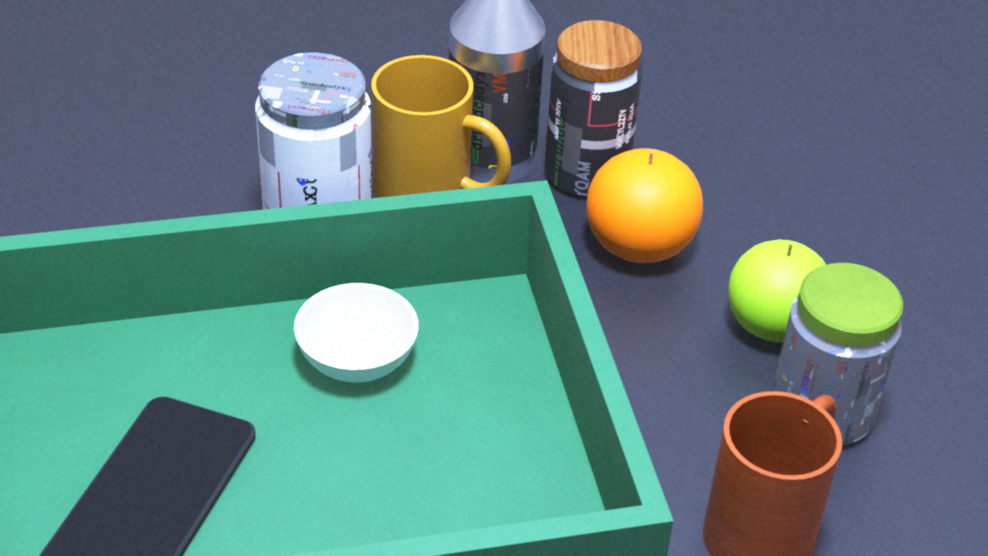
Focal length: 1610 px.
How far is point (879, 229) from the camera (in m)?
1.193
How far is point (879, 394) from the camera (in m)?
1.009
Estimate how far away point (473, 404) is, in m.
1.042
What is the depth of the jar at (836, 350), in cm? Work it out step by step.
True span ≈ 6.6 cm
Edges: (785, 335), (890, 366)
Span in the image = √((890 − 785)² + (366 − 335)²) = 109 px
Depth = focal length × true span / span in the image = 1610 × 6.6 / 109 = 97.5 cm
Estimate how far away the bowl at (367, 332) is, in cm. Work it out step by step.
True span ≈ 7.9 cm
Edges: (295, 332), (416, 332)
Span in the image = 416 − 295 = 121 px
Depth = focal length × true span / span in the image = 1610 × 7.9 / 121 = 105.1 cm
